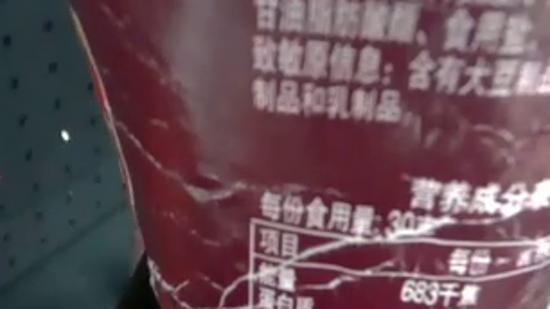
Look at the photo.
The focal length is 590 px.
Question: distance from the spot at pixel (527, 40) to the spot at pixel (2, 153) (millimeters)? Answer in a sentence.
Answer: A string stretched from the spot at pixel (527, 40) to the spot at pixel (2, 153) would measure 322 mm.

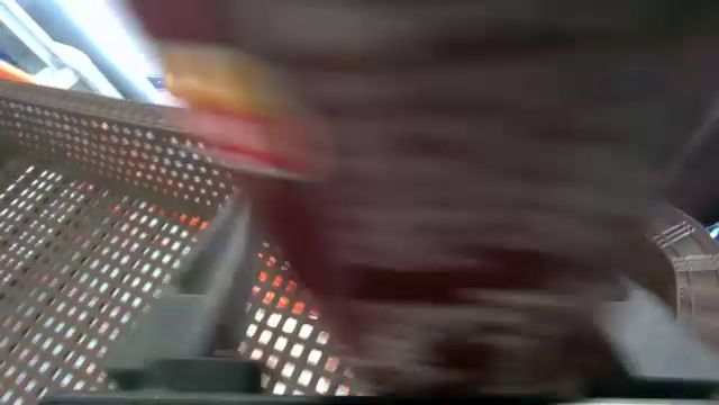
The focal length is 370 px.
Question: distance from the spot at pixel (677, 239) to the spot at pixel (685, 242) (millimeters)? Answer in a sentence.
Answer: A string stretched from the spot at pixel (677, 239) to the spot at pixel (685, 242) would measure 2 mm.

